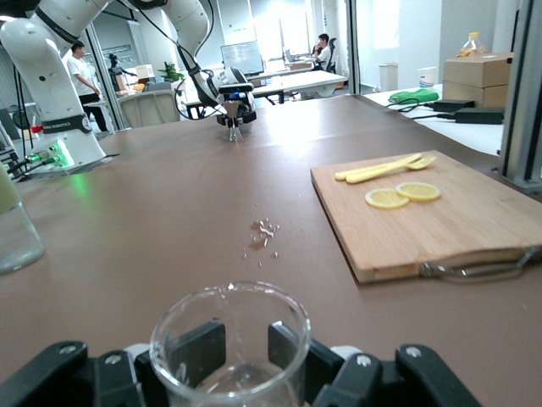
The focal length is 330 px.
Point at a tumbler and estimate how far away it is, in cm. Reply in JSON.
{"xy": [230, 343], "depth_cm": 14.4}
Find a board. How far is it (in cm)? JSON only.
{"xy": [441, 216], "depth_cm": 38.6}
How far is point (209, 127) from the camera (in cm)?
131.2
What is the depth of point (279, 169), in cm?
69.6
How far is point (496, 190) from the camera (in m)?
0.424
